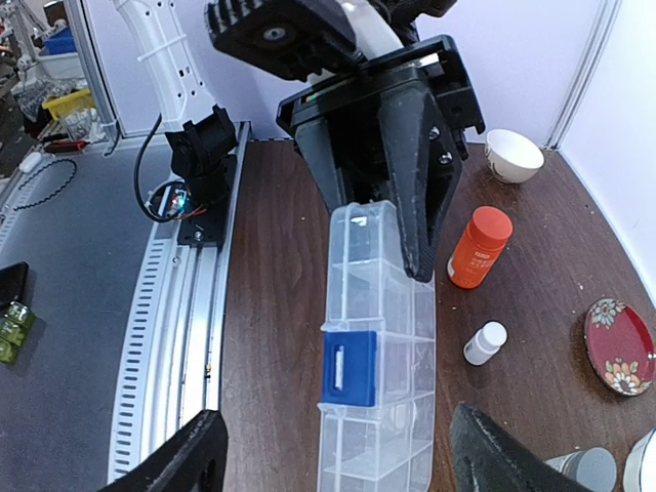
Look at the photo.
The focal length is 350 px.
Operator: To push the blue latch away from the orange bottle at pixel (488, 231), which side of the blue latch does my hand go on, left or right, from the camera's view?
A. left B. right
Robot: B
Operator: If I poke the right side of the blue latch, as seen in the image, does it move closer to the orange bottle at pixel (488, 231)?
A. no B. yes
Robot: A
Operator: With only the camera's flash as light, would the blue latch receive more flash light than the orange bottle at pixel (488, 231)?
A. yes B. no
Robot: A
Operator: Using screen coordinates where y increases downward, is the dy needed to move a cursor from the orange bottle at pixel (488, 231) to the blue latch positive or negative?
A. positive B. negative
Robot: A
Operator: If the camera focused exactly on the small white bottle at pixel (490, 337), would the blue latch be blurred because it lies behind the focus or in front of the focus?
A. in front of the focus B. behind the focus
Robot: A
